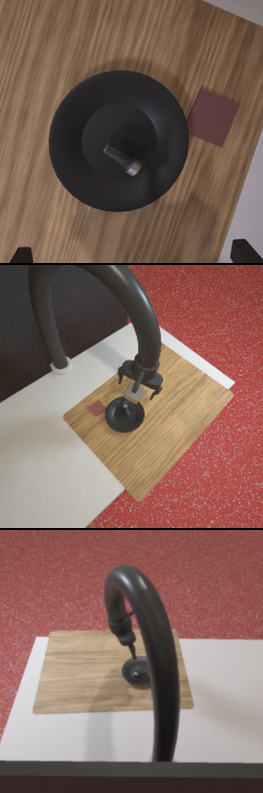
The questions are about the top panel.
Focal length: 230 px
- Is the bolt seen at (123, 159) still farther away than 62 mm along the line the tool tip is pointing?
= yes
